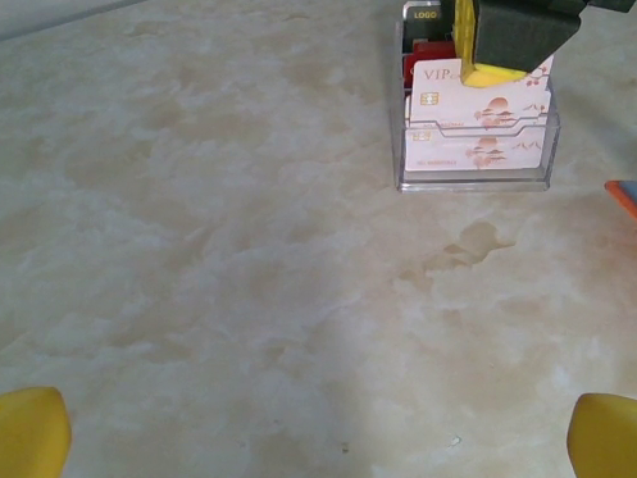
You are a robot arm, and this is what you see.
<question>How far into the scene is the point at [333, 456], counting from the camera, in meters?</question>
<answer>0.262 meters</answer>
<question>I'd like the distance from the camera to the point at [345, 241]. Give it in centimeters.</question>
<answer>34.0 centimeters</answer>
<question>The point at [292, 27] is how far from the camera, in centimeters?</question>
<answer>49.4 centimeters</answer>
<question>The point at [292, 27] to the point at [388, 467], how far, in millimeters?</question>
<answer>407 millimeters</answer>
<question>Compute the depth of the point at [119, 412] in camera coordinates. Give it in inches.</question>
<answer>11.1 inches</answer>
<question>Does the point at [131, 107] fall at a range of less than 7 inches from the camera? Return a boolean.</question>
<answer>false</answer>
